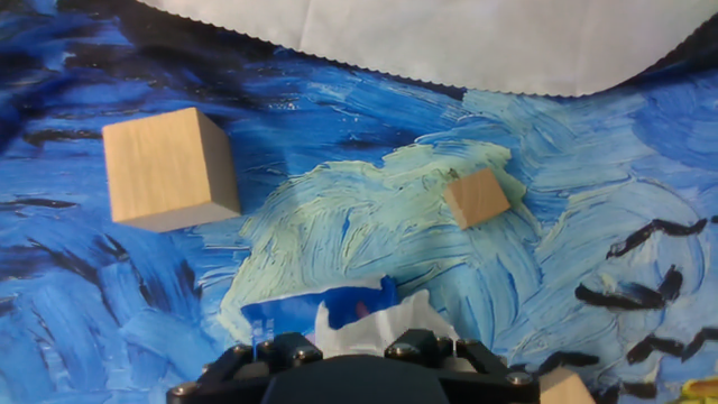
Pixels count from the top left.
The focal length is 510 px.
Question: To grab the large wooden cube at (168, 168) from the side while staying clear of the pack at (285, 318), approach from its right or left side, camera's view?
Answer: left

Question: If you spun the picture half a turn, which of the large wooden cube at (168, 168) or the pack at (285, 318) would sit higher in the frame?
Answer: the pack

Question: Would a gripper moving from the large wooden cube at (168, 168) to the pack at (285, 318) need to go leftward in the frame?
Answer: no

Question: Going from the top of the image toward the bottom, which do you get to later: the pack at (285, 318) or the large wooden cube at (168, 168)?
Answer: the pack

